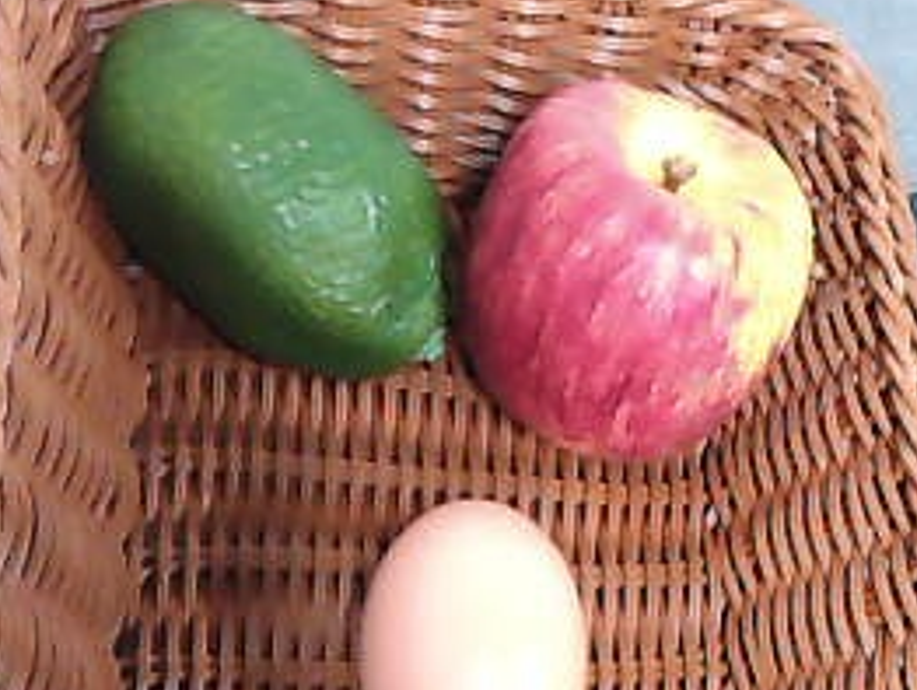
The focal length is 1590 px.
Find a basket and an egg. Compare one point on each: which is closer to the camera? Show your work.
Basket: pixel (1, 600), depth ≈ 25.5 cm
Egg: pixel (477, 656), depth ≈ 29.1 cm
Comparison: 25.5 < 29.1
Answer: basket
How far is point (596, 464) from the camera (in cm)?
36.4
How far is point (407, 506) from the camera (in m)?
0.344
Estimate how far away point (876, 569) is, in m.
0.331
